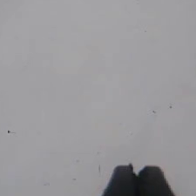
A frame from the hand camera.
Prompt: Depth of the spot at column 83, row 63 from the viewer? No need to be exact.
Response: 35cm

Prompt: The bare white table at column 29, row 23 — depth? No need to be exact.
Response: 38cm

Prompt: Could you tell me how far apart the spot at column 109, row 84 and the spot at column 126, row 59 really are? No need to be exact.
Response: 4cm

Prompt: Tell me the distance from the viewpoint to the spot at column 10, row 142. No need to be exact.
Response: 29cm

Prompt: Could you estimate how far the spot at column 33, row 20 is from the camera? No need to be exact.
Response: 38cm

Prompt: Distance between the spot at column 33, row 20 and the spot at column 154, row 19 please
No need to be exact.
Response: 12cm

Prompt: Length of the straight line joining the spot at column 70, row 57 and the bare white table at column 29, row 23? No need to be exact.
Response: 5cm

Prompt: What's the depth to the spot at column 70, row 57? No need to be exact.
Response: 36cm

